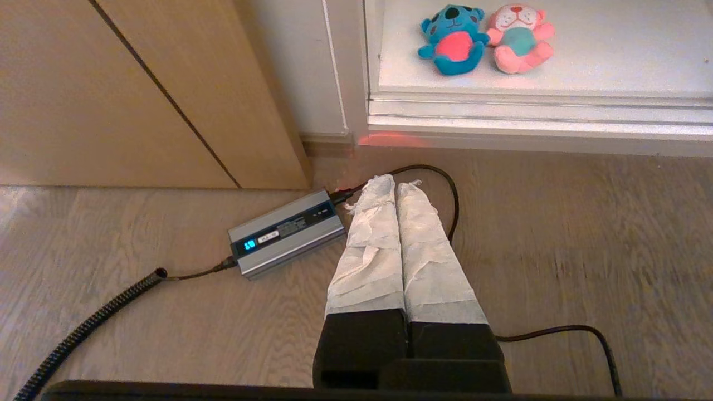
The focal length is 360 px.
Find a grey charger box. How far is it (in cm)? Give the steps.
Pixel: (301, 226)
Opposite edges: (234, 257), (335, 211)
Size in pixels = sqrt((335 - 234)^2 + (257 - 211)^2) = 111 px
Physical size: about 22.5 cm
Depth = focal length * physical size / size in pixels = 360 * 22.5 / 111 = 73.0 cm
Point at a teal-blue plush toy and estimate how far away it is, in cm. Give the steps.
Pixel: (454, 49)
Opposite edges: (426, 36), (487, 44)
Size in pixels = sqrt((487 - 426)^2 + (44 - 36)^2) = 62 px
Physical size: about 14.4 cm
Depth = focal length * physical size / size in pixels = 360 * 14.4 / 62 = 83.6 cm
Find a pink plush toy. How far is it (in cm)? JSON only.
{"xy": [518, 31], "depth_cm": 79.7}
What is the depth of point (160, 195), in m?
0.87
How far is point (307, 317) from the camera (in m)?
0.73
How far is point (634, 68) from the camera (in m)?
0.82
